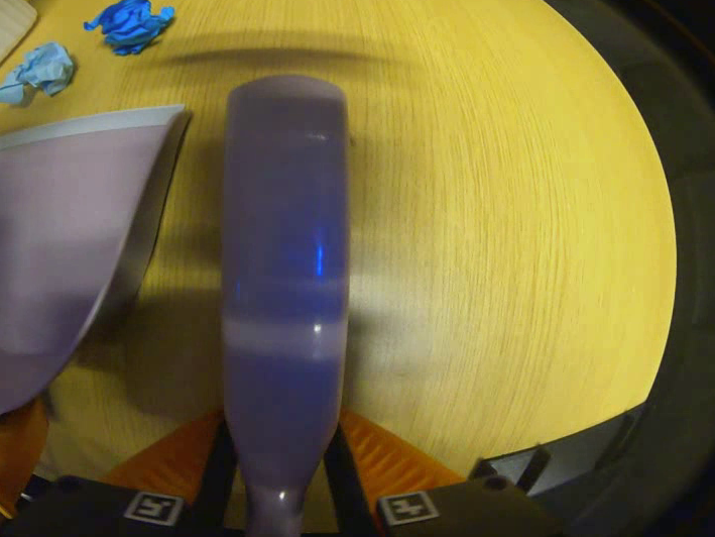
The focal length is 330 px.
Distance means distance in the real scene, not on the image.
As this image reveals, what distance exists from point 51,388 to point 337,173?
20.8 centimetres

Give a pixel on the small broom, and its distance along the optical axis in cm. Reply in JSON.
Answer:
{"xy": [284, 253], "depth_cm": 8.8}

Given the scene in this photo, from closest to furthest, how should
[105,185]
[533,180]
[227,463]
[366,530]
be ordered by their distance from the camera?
[366,530]
[227,463]
[105,185]
[533,180]

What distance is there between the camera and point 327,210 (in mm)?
93

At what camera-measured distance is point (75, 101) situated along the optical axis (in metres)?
0.120

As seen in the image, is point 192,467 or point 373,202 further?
point 373,202

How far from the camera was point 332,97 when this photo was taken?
96 mm

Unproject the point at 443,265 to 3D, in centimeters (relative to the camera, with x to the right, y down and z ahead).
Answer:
(4.2, -0.2, 15.5)

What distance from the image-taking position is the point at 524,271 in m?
0.165

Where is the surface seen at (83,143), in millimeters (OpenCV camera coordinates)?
(-145, -86, 120)

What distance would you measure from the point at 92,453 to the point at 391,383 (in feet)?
0.634

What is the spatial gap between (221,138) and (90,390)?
0.174m

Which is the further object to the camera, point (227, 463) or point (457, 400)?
point (457, 400)

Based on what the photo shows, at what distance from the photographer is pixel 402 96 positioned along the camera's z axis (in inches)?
6.07

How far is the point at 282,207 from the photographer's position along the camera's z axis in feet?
0.289

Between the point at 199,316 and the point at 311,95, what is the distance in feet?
0.385

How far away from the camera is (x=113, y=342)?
0.126m

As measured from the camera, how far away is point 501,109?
0.166 metres
